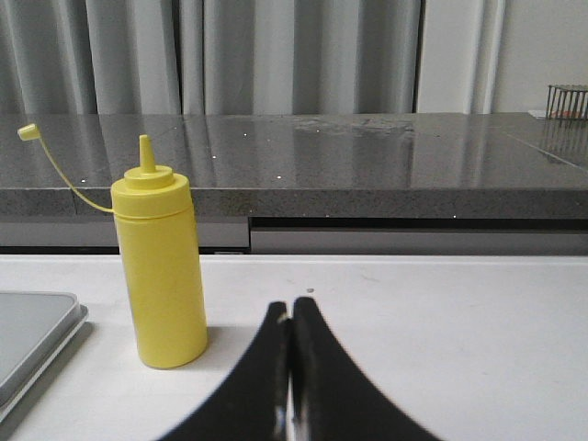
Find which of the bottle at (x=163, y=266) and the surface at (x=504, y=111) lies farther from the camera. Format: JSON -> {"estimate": "surface at (x=504, y=111)"}
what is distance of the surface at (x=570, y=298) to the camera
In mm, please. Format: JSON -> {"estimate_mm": 502}
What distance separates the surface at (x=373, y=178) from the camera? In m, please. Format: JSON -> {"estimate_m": 0.610}
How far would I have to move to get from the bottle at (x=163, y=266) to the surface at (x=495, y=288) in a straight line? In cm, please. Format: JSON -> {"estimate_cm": 37.5}
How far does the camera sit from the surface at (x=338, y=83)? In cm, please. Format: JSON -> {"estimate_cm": 117.1}
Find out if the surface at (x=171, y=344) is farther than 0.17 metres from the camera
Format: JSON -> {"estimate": true}
